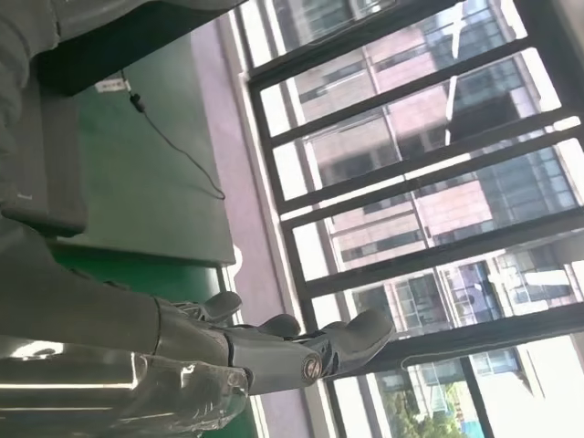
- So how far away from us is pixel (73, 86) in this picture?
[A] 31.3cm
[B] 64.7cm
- A
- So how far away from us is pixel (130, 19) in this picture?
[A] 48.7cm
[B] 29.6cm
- B
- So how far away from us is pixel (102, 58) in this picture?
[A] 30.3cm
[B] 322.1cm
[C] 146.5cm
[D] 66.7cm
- A
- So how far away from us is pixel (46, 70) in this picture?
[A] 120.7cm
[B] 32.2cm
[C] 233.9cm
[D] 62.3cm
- B
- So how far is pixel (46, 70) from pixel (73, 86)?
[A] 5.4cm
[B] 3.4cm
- B
